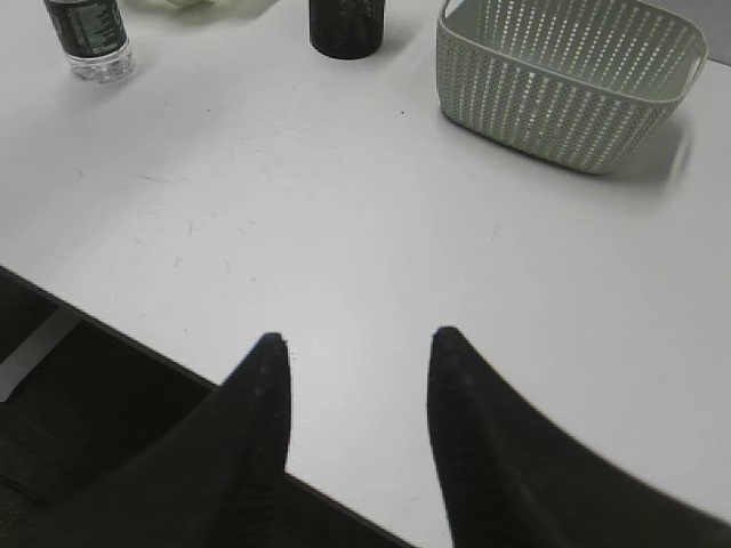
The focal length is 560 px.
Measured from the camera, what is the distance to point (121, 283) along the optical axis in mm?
397

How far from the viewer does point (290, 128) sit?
1.656 ft

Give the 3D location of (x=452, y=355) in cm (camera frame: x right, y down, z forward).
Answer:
(1.6, 1.9, 10.3)

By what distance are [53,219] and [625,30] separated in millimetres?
510

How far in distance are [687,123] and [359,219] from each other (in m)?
0.337

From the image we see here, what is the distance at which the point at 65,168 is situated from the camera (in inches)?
18.18

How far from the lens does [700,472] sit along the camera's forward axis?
0.333m

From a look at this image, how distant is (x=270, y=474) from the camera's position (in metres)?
0.097

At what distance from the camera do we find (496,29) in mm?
556

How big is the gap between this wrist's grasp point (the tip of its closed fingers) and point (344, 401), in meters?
0.240

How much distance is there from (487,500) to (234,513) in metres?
0.034

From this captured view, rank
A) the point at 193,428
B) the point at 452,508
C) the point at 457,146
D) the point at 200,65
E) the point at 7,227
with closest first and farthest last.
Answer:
the point at 193,428, the point at 452,508, the point at 7,227, the point at 457,146, the point at 200,65

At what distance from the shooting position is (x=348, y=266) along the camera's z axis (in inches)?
16.30

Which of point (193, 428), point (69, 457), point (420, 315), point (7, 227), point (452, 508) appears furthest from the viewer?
point (69, 457)

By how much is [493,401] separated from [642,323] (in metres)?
0.353

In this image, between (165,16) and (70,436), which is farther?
(70,436)

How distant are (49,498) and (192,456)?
1106 mm

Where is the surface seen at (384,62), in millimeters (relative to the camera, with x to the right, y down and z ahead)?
(17, -195, 574)

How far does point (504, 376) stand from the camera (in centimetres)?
36.5

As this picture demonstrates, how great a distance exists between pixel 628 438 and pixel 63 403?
1.043 metres

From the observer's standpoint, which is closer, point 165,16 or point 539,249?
point 539,249

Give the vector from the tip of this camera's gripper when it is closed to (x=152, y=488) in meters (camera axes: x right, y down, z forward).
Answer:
(-0.024, 0.002, -0.055)

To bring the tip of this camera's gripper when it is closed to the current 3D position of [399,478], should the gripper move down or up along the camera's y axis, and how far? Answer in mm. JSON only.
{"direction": "down", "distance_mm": 104}

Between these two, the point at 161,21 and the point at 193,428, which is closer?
the point at 193,428

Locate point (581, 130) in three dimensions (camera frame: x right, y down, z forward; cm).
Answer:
(16.9, -9.7, 44.7)

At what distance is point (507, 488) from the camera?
68mm

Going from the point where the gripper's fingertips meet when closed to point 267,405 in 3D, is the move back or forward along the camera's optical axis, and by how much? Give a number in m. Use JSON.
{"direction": "back", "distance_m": 0.028}
